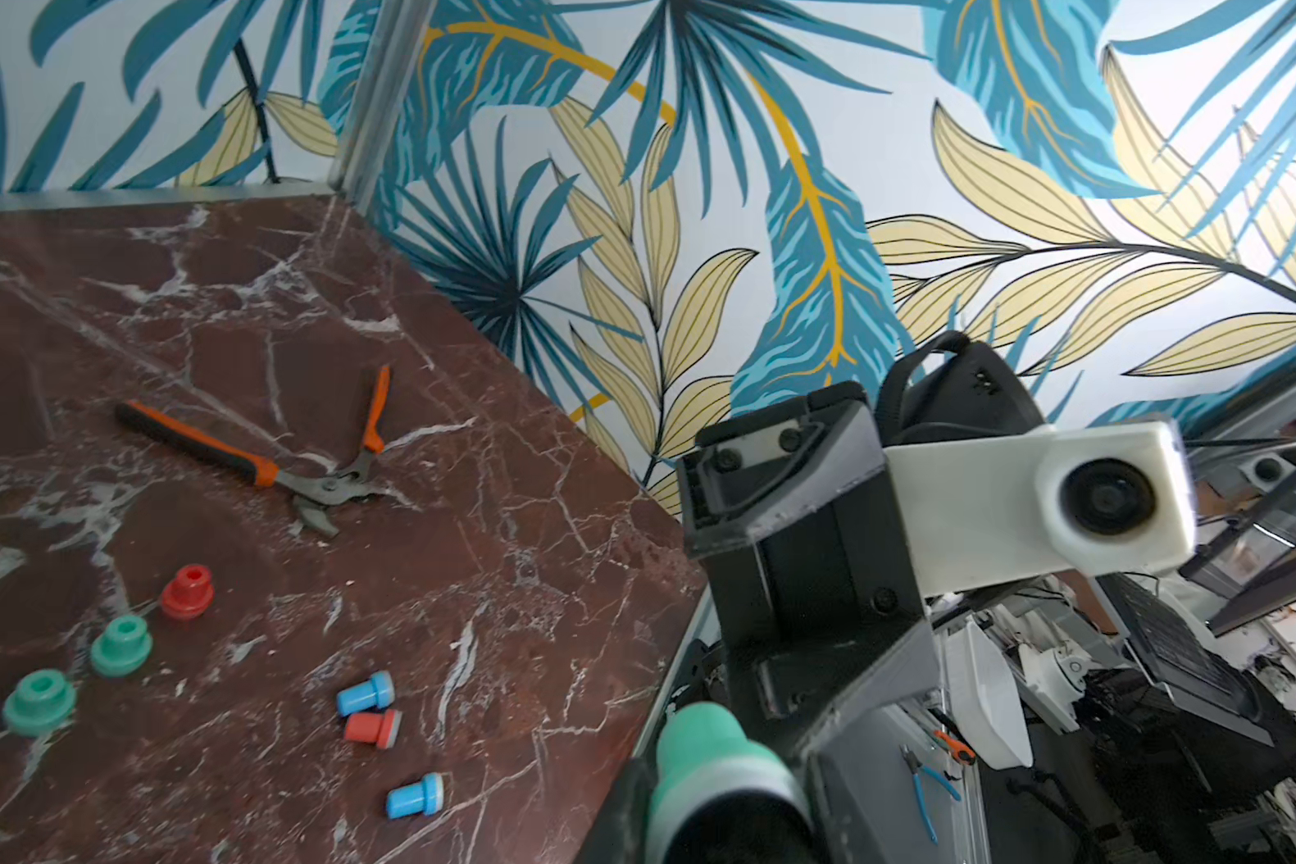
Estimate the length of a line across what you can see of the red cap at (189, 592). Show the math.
Real span ~ 4.0 cm
Endpoints: (170, 617), (208, 570)
Span in the image = sqrt((208 - 170)**2 + (617 - 570)**2) = 60 px
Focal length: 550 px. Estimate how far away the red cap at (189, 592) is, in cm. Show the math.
Distance = focal length * real span / span in the image = 550 * 4.0 / 60 = 36.7 cm
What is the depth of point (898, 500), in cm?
18.7
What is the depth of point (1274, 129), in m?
0.52
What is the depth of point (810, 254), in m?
0.68
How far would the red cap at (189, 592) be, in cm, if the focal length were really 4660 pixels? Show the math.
Distance = focal length * real span / span in the image = 4660 * 4.0 / 60 = 310.7 cm
